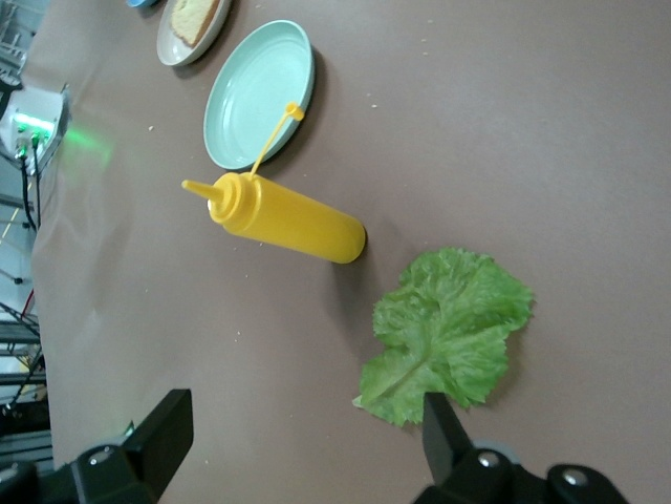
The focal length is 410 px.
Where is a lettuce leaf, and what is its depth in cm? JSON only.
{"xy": [444, 326], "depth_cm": 31.4}
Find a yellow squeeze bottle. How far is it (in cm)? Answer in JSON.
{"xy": [255, 209], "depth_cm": 28.8}
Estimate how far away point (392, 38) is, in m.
0.424
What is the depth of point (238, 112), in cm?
56.1
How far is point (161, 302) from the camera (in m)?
0.592
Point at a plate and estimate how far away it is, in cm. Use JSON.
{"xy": [266, 74], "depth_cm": 53.6}
